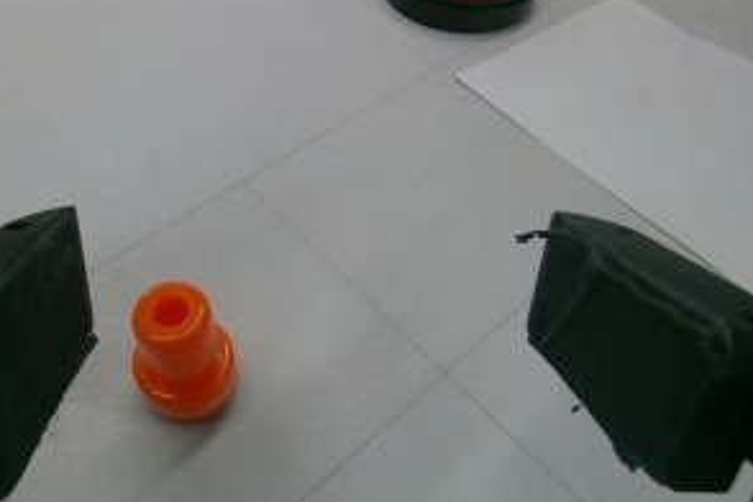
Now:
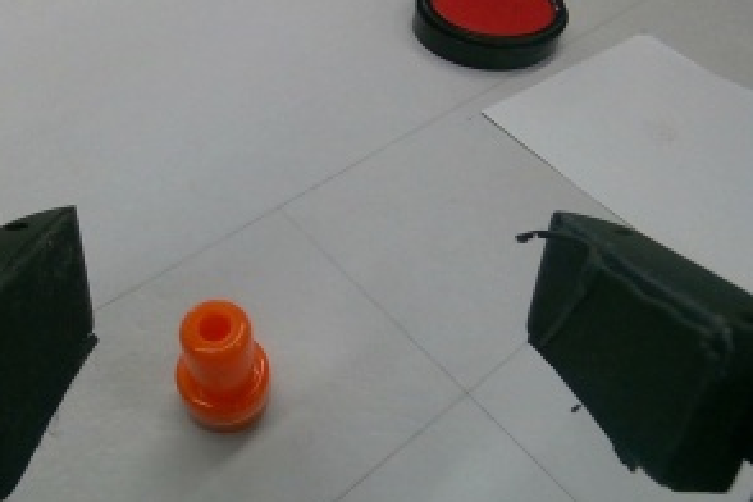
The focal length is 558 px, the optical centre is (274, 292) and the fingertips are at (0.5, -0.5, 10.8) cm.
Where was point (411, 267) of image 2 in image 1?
[384, 242]
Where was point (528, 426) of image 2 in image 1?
[511, 407]
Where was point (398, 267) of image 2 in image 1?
[371, 242]
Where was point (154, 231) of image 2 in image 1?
[110, 210]
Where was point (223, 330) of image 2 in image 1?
[180, 315]
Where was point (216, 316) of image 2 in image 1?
[172, 300]
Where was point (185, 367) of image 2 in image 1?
[141, 356]
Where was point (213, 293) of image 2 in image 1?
[172, 274]
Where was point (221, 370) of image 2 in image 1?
[180, 358]
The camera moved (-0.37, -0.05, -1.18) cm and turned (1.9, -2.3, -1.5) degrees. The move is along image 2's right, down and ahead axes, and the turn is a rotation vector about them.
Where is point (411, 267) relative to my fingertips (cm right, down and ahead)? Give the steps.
Match in image 1: (384, 242)
Lens distortion: small
Corrected for the turn = (384, 242) rotated by (-1.9, 2.3, 1.5) degrees = (408, 263)
Shift in y = 263 - 267 = -4 px, too small to triangulate
Estimated depth: about 18.8 cm
Right of the camera = (x - centre x) * depth / focal length = (411 - 274) * 18.8 / 558 = 4.6 cm
Down from the camera = (y - centre y) * depth / focal length = (267 - 292) * 18.8 / 558 = -0.8 cm
Offset = (right, down, depth) - fingertips = (4.6, -0.8, 18.8) - (0.5, -0.5, 10.8) = (4.1, -0.3, 8.0) cm
Would the fingertips close on that exact spot? no
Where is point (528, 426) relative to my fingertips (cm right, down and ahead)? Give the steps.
Match in image 1: (511, 407)
Lens distortion: small
Corrected for the turn = (511, 407) rotated by (-1.9, 2.3, 1.5) degrees = (536, 435)
Shift in y = 435 - 426 = 9 px, too small to triangulate
Estimated depth: about 15.6 cm
Right of the camera = (x - centre x) * depth / focal length = (528 - 274) * 15.6 / 558 = 7.1 cm
Down from the camera = (y - centre y) * depth / focal length = (426 - 292) * 15.6 / 558 = 3.7 cm
Offset = (right, down, depth) - fingertips = (7.1, 3.7, 15.6) - (0.5, -0.5, 10.8) = (6.6, 4.2, 4.8) cm
Would the fingertips close on that exact spot? no
